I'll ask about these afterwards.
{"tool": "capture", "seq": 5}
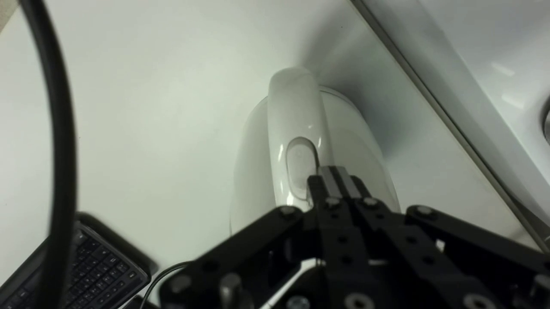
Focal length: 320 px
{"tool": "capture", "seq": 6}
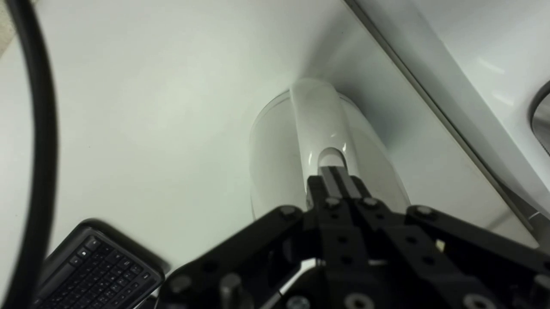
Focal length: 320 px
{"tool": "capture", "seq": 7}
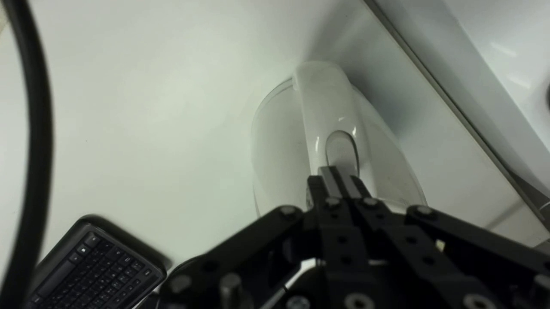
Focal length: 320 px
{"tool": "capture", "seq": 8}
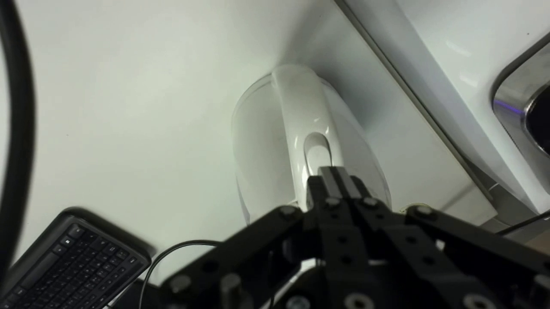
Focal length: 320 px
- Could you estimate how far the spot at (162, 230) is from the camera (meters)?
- 0.514 metres.
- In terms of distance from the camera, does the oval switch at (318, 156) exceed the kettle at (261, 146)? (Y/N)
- N.
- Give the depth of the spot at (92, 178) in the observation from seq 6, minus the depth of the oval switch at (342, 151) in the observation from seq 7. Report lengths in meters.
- 0.276 metres.
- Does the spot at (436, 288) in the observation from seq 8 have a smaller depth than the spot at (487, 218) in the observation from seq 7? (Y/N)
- Y.
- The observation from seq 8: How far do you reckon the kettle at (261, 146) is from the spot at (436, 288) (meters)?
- 0.223 metres.
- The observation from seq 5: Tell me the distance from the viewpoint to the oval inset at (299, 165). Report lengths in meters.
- 0.167 metres.
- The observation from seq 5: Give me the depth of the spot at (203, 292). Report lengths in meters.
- 0.082 metres.
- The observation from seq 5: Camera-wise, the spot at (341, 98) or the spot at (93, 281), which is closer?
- The spot at (341, 98).
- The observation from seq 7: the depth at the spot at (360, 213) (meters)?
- 0.125 metres.
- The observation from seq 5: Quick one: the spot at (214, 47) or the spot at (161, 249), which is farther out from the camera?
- The spot at (161, 249).
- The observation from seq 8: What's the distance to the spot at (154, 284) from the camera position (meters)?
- 0.574 metres.
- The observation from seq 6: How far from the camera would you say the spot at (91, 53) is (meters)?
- 0.375 metres.
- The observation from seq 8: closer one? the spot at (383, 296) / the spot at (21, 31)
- The spot at (383, 296).
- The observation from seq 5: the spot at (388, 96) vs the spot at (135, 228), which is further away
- The spot at (135, 228).
